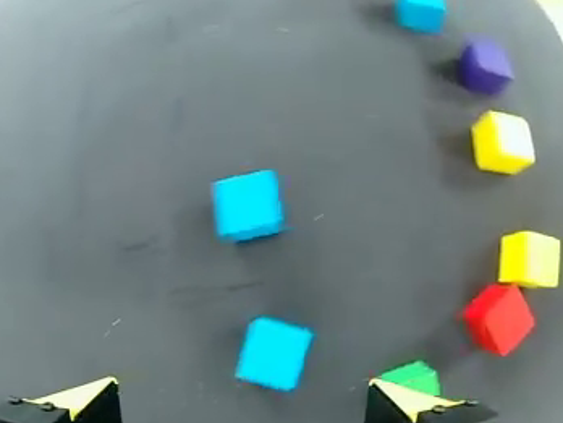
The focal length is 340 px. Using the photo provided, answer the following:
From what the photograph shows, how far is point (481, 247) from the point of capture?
7.70 inches

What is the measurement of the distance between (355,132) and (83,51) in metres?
0.254

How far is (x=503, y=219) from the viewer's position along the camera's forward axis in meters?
0.198

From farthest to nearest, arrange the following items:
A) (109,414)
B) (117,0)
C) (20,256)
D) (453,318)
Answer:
(117,0) → (20,256) → (453,318) → (109,414)

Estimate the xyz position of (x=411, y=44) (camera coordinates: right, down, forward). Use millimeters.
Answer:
(104, -133, 232)

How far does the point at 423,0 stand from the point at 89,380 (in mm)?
371

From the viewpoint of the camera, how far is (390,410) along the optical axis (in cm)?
7.8

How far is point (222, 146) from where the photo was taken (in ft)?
0.726

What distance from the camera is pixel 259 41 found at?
0.786ft

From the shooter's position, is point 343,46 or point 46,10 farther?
point 46,10

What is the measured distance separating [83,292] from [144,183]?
8.9 cm

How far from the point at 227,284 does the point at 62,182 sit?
0.156 metres

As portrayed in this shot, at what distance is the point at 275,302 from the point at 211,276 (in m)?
0.043

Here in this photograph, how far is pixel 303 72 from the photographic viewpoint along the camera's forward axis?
0.755 ft

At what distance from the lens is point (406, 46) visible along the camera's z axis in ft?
0.759

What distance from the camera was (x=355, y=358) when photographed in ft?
0.613

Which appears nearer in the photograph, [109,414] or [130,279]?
[109,414]

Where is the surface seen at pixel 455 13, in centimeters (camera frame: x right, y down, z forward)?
(15.8, -18.0, 23.9)

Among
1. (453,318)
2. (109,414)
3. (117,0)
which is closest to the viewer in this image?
(109,414)

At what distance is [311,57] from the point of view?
9.17 inches

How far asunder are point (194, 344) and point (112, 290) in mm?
69

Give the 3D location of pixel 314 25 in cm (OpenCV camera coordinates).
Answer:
(2.9, -14.7, 24.0)

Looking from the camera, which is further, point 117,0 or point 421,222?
point 117,0
